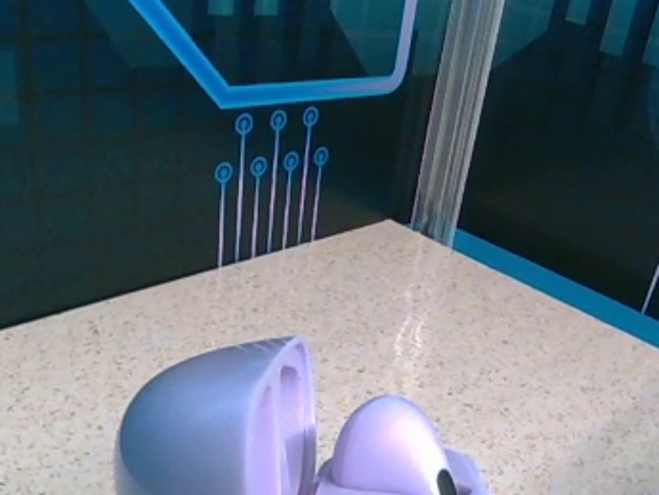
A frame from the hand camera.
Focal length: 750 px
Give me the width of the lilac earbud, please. 12 mm.
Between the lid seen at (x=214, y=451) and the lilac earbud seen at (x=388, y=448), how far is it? 24 mm.
